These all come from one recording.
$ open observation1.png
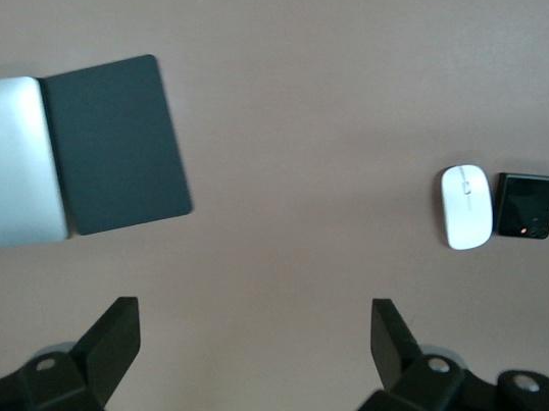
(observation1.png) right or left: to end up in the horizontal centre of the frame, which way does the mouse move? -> left
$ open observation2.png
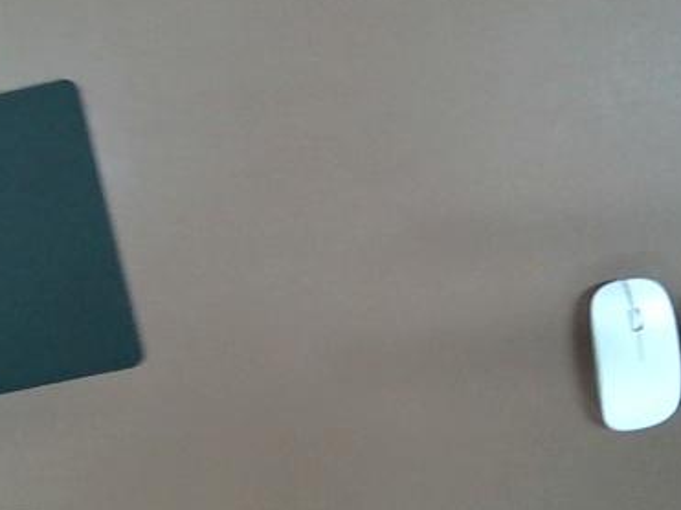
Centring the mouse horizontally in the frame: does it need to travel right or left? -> left
